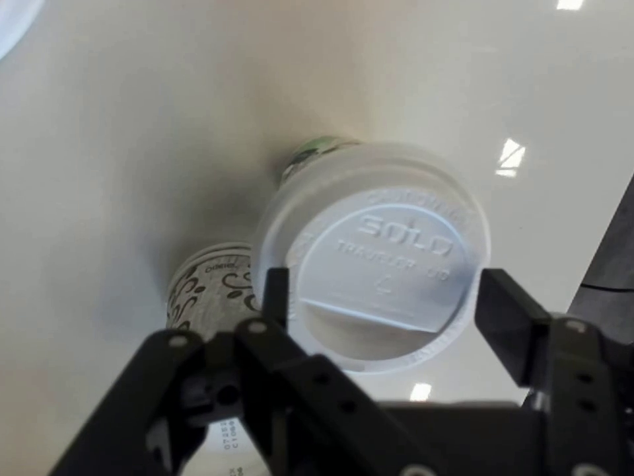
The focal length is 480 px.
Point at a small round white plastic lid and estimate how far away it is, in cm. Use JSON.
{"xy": [374, 225], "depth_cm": 15.8}
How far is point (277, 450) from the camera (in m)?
0.104
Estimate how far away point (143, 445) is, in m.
0.083
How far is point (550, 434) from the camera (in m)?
0.077
